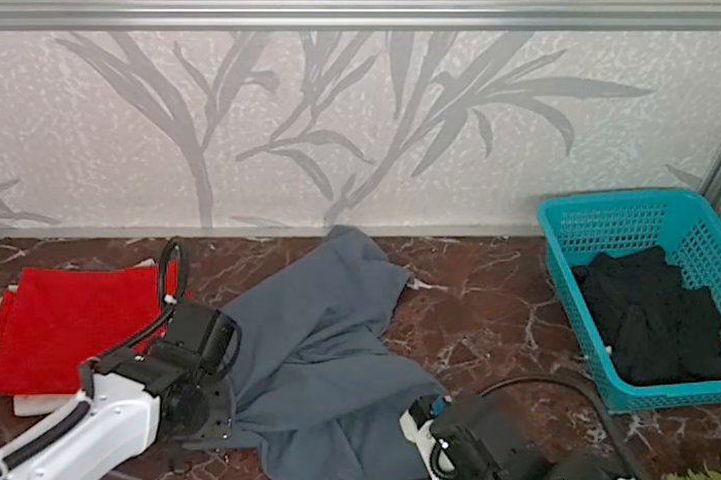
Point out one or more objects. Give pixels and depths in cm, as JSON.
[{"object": "teal plastic basket", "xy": [666, 307], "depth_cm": 110.8}, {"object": "black t-shirt in basket", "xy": [626, 305], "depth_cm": 107.4}]
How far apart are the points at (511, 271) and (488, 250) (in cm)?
5.3
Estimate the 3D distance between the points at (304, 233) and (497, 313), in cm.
34.6
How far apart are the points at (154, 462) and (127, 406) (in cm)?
40.2
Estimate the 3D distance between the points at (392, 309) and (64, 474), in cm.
67.5
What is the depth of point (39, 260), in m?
1.212
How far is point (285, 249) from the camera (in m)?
1.224
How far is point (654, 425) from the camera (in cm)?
101.7
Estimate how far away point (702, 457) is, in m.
0.985
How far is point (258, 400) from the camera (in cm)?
101.5
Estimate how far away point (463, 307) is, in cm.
115.6
